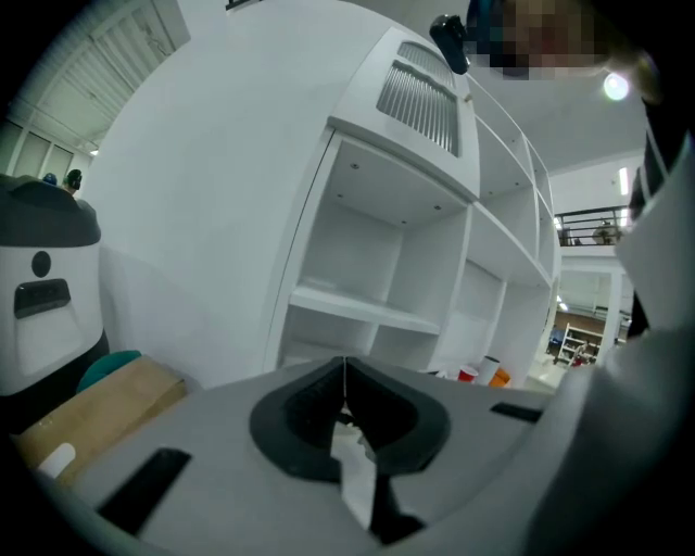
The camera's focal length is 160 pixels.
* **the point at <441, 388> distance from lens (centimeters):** 6.1
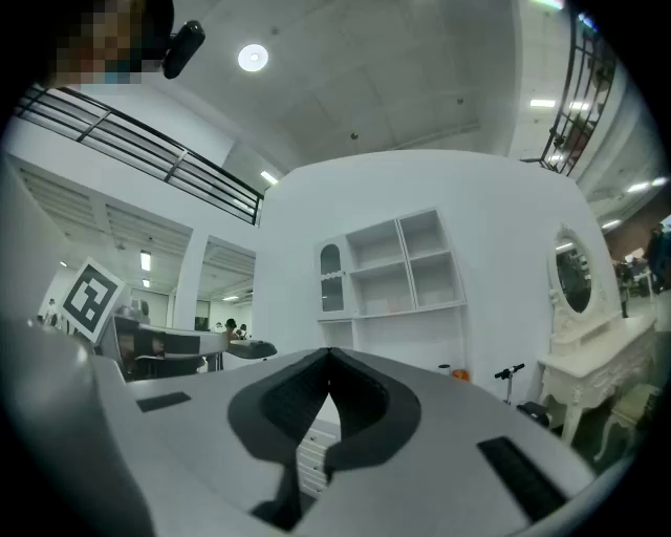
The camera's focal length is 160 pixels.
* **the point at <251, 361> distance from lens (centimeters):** 113.3
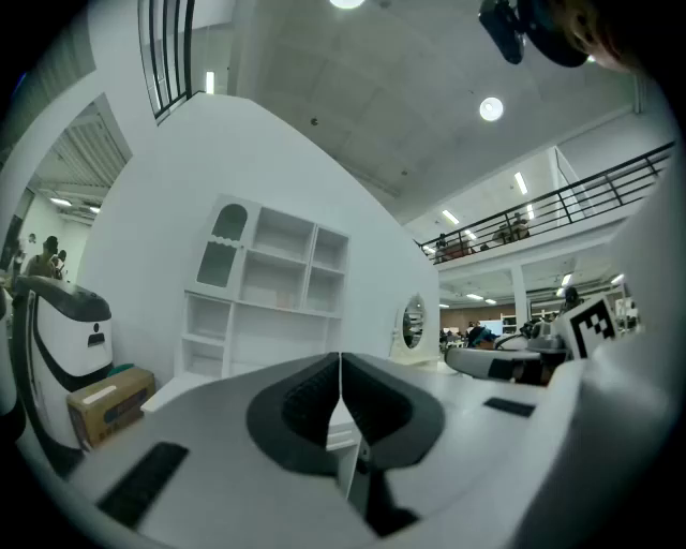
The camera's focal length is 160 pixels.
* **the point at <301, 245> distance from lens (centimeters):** 130.9
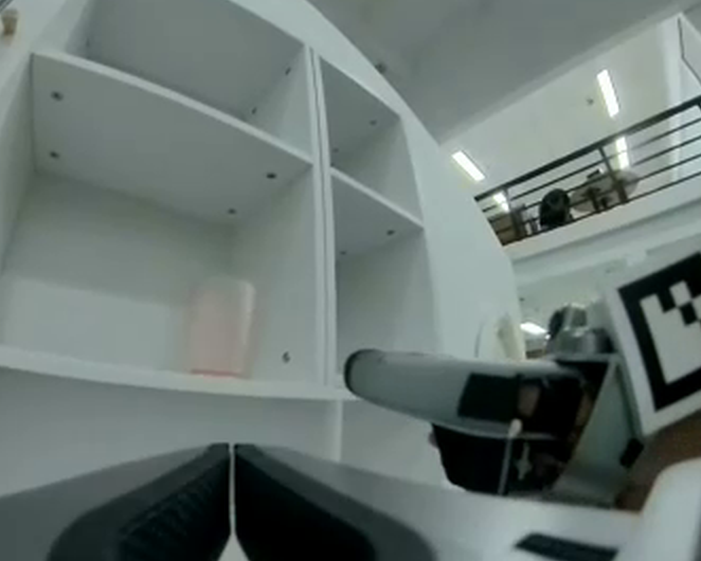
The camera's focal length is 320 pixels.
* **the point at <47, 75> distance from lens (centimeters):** 21.0
